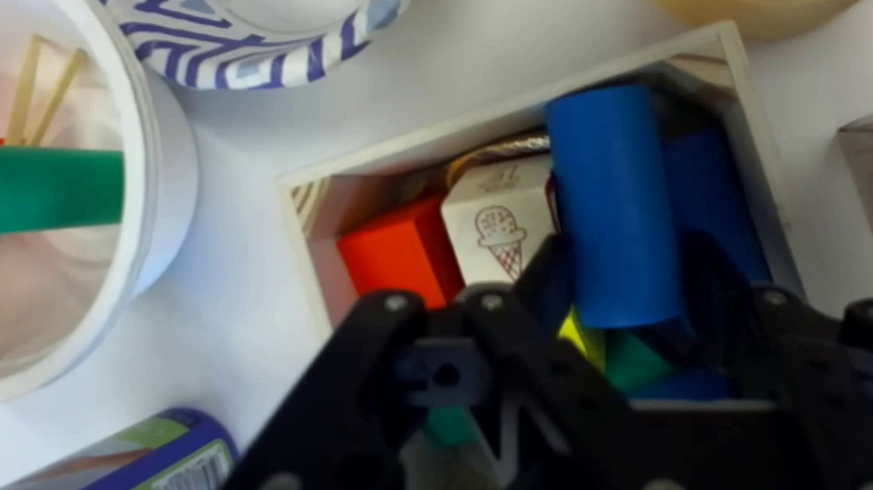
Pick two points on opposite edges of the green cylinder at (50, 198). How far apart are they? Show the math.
True size ≈ 2.8 cm
Edges: (50, 148), (50, 228)
Size in the image = 228 - 148 = 80 px
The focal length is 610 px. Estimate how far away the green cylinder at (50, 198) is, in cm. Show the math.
Distance = focal length * true size / size in the image = 610 * 2.8 / 80 = 21.4 cm
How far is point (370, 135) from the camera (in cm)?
23.3
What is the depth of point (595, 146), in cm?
15.9
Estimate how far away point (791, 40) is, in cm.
20.1
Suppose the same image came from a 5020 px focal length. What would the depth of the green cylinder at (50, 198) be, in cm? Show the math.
Distance = focal length * true size / size in the image = 5020 * 2.8 / 80 = 175.7 cm
